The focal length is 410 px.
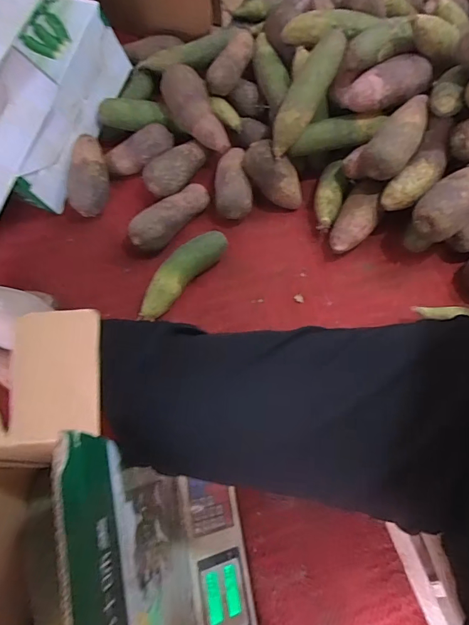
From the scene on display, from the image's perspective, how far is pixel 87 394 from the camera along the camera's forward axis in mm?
286

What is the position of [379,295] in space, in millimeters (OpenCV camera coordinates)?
(256, -29, 715)

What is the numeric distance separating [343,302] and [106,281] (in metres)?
0.429

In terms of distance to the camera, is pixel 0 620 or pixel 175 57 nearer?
pixel 0 620

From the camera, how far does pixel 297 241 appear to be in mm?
755

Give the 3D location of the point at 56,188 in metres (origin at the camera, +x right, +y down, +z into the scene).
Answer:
(-0.340, -0.237, 0.772)

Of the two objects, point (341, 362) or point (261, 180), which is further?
point (261, 180)

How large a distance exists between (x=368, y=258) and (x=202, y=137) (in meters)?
0.389

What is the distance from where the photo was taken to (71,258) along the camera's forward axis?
75.6 cm

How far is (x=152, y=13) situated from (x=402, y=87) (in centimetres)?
69.8

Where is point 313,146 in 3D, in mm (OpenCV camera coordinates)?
(144, -303, 741)

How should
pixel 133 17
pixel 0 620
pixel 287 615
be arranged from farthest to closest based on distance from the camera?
pixel 133 17 → pixel 287 615 → pixel 0 620

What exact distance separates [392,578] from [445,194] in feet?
1.884

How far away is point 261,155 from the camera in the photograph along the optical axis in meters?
0.711

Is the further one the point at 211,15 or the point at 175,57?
the point at 211,15

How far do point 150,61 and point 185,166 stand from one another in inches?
11.23

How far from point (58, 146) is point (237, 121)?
0.341 metres

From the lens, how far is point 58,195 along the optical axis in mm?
781

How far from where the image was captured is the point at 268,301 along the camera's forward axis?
2.369 ft

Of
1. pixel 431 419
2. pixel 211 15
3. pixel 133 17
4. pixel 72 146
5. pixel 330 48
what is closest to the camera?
pixel 431 419

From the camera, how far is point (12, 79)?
572mm

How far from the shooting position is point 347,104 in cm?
68.2

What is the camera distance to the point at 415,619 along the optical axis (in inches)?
21.50
